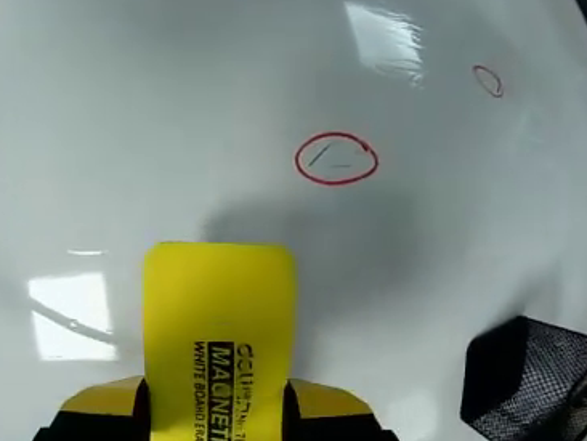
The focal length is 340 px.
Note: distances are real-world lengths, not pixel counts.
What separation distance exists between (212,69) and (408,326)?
0.608ft

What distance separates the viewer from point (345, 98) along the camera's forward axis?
0.607 ft

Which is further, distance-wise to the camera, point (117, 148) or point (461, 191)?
point (461, 191)

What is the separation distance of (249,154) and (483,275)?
0.583 ft

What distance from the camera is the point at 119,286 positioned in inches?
5.96

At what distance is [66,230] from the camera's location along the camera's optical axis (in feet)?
0.475

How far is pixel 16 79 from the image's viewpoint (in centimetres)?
13.6

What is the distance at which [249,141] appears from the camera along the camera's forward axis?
170 millimetres

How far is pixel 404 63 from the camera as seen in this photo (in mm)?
198

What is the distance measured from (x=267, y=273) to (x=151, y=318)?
1.43 inches

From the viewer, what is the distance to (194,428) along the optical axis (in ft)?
0.277

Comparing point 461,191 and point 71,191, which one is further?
point 461,191

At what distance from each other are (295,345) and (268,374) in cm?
8.5

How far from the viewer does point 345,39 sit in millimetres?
187

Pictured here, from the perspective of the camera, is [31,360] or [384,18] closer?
[31,360]

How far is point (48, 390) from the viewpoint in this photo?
0.450ft

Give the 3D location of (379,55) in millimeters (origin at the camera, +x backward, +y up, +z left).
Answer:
(-193, 103, -59)

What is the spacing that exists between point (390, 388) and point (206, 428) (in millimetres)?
144

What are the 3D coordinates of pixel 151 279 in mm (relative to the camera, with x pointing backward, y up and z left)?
(-91, -17, 41)

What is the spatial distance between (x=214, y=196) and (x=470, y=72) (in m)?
0.210

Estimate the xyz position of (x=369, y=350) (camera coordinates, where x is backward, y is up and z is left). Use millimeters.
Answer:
(-186, -74, -48)
